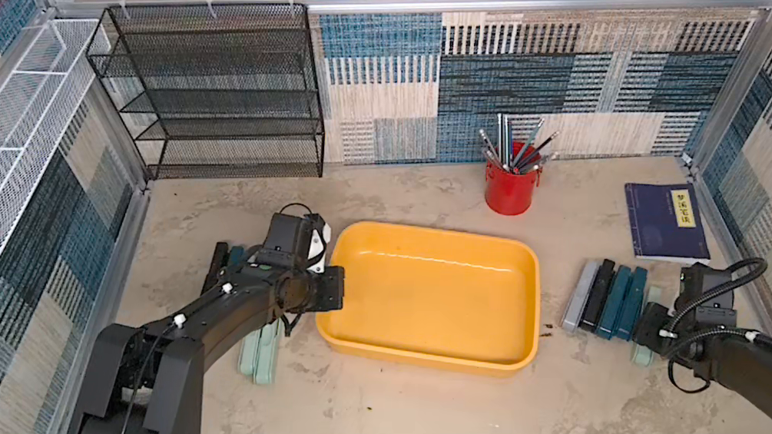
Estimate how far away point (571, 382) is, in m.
0.930
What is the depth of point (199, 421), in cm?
51.6
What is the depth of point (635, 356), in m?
0.931
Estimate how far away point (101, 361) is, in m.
0.498
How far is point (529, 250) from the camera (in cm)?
100.5
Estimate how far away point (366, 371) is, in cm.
94.0
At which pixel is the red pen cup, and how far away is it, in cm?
(508, 192), 111.5 cm
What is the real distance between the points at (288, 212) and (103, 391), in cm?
69.9
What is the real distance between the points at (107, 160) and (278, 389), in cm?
59.2
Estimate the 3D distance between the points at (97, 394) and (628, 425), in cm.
73.9
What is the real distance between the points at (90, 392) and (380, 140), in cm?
82.9
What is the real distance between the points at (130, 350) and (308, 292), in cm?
32.6
